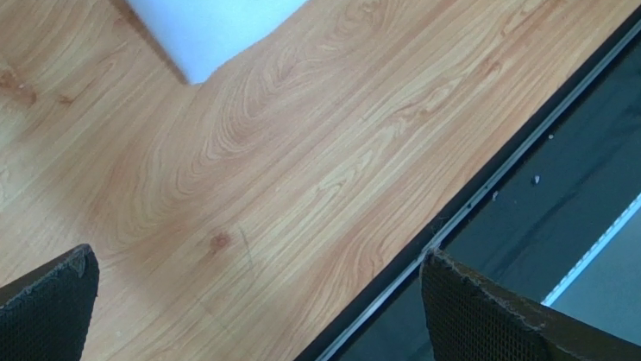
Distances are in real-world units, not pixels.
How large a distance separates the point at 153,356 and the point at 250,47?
0.23m

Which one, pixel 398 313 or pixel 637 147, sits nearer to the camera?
pixel 398 313

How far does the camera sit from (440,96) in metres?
0.45

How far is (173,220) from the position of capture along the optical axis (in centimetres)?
37.9

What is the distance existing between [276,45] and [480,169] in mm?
204

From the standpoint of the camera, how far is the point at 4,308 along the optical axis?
9.2cm

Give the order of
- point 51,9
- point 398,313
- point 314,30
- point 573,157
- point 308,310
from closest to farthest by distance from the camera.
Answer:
point 51,9
point 314,30
point 308,310
point 398,313
point 573,157

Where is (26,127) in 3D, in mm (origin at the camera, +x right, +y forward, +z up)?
(-183, 330, 33)

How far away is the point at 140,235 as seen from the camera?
371 millimetres

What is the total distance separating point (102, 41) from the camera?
340mm

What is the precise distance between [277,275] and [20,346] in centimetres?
32.8

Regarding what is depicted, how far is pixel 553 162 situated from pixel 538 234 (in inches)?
2.51

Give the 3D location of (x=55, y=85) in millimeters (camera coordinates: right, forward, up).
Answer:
(-165, 333, 59)

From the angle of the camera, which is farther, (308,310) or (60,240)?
(308,310)

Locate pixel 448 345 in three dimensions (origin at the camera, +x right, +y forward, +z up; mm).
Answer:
(28, 129, -37)

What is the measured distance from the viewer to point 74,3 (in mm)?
330

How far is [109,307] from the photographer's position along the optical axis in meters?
0.37

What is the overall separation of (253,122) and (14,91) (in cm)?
15.5

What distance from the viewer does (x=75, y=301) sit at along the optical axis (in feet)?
0.41

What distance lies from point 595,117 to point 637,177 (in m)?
0.08

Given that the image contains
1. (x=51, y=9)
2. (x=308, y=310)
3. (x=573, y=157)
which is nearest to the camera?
(x=51, y=9)

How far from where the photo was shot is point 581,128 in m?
0.51

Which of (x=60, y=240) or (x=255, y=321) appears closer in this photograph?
(x=60, y=240)
